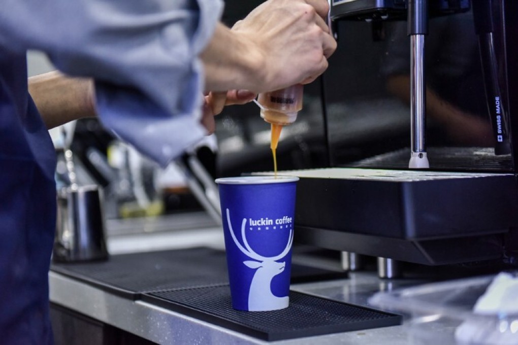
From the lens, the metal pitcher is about 6 ft away.
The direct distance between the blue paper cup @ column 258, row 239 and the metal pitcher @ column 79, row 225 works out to 2 ft.
